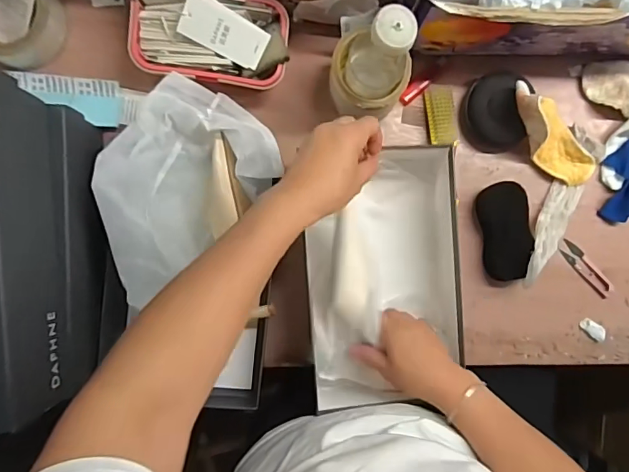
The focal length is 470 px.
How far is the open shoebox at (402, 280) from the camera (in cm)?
56.6
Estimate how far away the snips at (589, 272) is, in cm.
66.1
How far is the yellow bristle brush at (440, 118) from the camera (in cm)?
60.2
